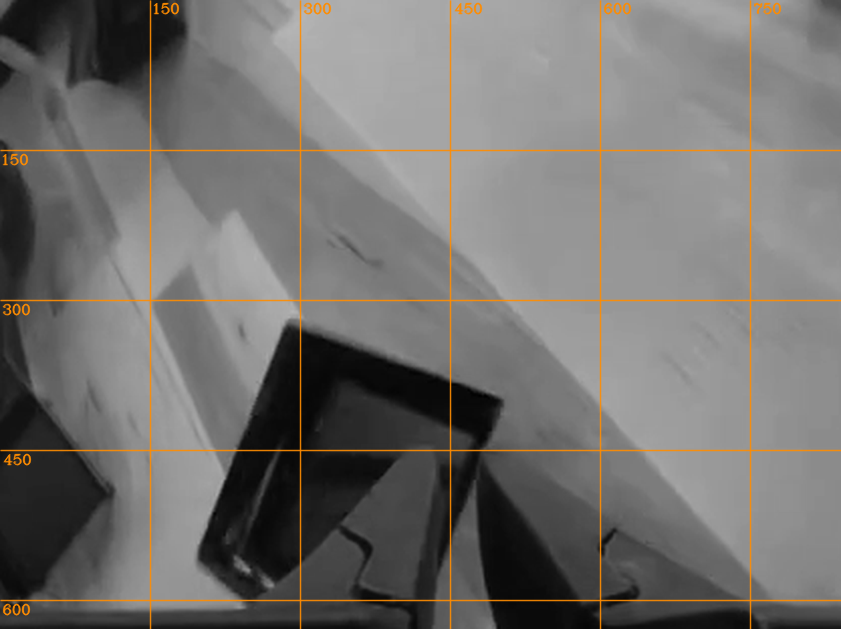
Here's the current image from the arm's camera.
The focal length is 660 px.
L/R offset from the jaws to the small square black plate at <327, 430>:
Left 2.7 centimetres
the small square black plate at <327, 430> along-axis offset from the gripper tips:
4.0 centimetres
